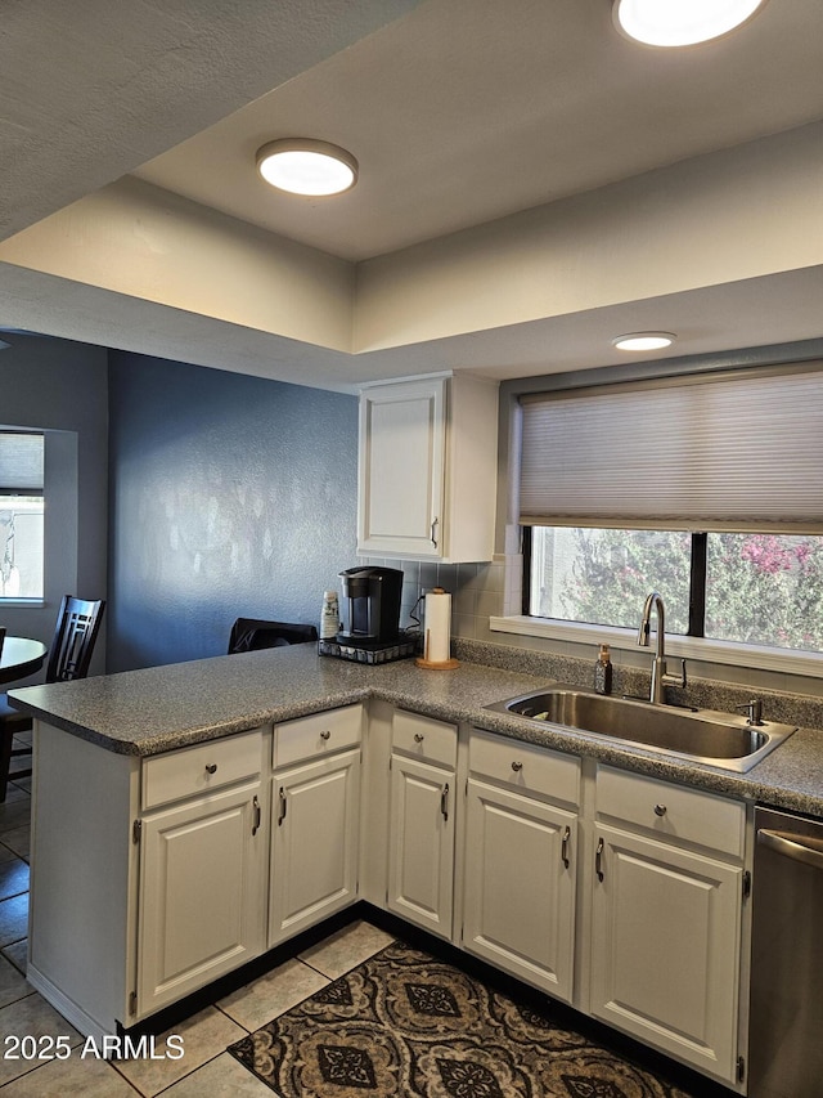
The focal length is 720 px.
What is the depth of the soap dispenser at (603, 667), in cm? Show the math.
Opposite edges: (604, 644), (603, 695)
Actual span ≈ 17.5 cm
Apparent span = √((604 - 603)² + (695 - 644)²) = 51 px
Distance from the camera = focal length × actual span / apparent span = 720 × 17.5 / 51 = 247.1 cm
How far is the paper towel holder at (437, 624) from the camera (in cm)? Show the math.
Opposite edges: (437, 587), (437, 670)
Actual span ≈ 32.7 cm
Apparent span = 670 - 587 = 83 px
Distance from the camera = focal length × actual span / apparent span = 720 × 32.7 / 83 = 283.7 cm
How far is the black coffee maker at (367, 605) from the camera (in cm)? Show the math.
Opposite edges: (371, 565), (371, 644)
Actual span ≈ 32.2 cm
Apparent span = 644 - 565 = 79 px
Distance from the camera = focal length × actual span / apparent span = 720 × 32.2 / 79 = 293.5 cm
